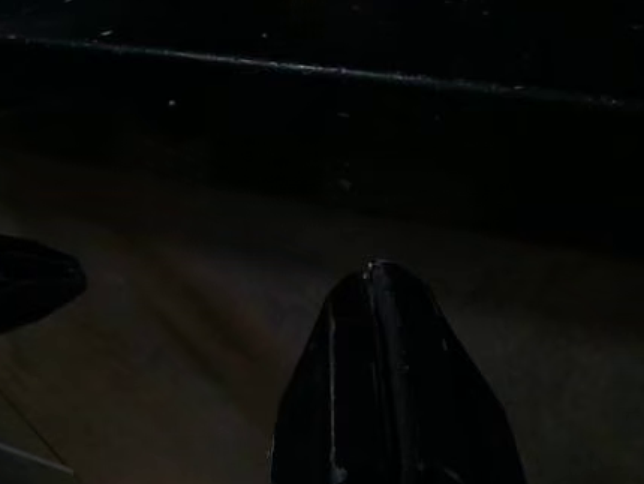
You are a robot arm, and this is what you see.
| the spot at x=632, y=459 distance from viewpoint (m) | 0.24 |
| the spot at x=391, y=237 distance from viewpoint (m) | 0.19 |
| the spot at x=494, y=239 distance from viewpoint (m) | 0.17 |
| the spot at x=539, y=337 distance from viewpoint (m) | 0.20 |
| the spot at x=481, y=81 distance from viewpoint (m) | 0.13 |
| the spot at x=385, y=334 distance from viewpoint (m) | 0.09 |
